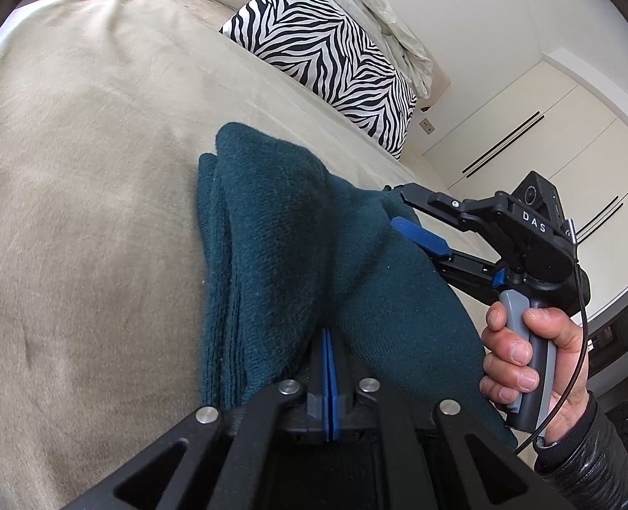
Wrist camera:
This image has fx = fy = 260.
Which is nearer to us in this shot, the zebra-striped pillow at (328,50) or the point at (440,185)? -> zebra-striped pillow at (328,50)
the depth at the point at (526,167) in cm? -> 156.5
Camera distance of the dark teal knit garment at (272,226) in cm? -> 10.6
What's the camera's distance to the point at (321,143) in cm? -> 28.3
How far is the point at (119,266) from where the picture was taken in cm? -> 7.4
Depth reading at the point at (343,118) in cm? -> 49.2
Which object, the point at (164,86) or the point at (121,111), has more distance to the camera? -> point at (164,86)
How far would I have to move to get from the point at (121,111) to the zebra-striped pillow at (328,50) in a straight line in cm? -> 56.4
